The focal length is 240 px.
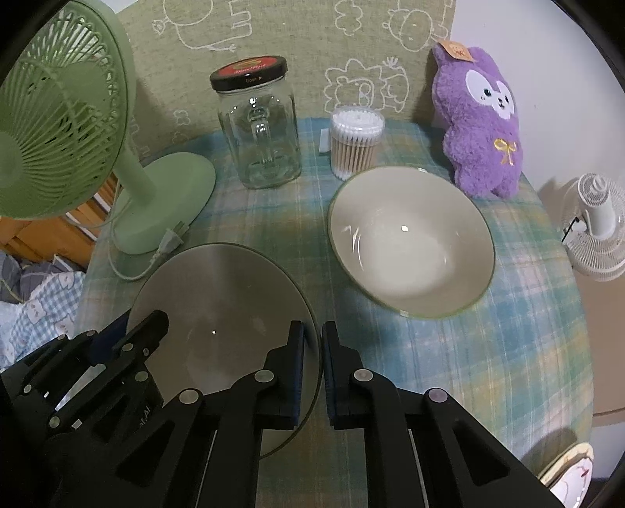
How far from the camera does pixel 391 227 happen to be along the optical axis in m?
0.19

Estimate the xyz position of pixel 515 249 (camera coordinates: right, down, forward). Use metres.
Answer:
(0.245, -0.022, 0.210)

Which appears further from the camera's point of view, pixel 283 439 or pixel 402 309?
pixel 402 309

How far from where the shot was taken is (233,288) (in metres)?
0.15

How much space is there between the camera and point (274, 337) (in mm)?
149

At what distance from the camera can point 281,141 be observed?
20.4 centimetres

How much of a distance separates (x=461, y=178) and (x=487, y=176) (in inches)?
1.42

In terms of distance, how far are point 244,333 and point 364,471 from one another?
0.477 feet

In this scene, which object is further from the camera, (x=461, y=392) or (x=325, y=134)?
(x=325, y=134)

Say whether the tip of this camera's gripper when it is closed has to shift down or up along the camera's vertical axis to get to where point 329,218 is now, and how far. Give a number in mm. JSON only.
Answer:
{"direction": "up", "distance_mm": 68}

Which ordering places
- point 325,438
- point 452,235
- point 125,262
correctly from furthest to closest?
point 125,262, point 452,235, point 325,438

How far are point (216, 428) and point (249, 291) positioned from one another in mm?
90

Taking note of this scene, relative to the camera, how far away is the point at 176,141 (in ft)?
1.02

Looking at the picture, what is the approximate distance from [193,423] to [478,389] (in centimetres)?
21.6

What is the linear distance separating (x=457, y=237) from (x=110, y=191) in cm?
53.3

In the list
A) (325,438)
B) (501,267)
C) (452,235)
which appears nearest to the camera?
(325,438)

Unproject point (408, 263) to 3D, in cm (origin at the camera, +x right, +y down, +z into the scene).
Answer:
(8.3, -0.4, 19.2)

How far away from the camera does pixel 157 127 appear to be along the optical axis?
27.9 cm

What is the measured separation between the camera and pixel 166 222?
23.3 centimetres

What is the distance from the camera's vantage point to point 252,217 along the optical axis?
0.25 m

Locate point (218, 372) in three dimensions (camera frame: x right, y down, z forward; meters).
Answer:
(-0.066, 0.075, 0.153)

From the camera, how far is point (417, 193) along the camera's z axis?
178mm

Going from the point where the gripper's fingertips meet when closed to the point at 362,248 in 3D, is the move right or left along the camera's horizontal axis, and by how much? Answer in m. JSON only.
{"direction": "right", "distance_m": 0.038}

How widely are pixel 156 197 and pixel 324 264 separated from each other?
223 mm

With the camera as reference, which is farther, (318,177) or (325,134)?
(318,177)

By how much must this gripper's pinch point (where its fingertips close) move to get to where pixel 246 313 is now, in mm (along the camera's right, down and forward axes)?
(-44, -6, 24)

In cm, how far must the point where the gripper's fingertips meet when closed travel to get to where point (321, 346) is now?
2.2
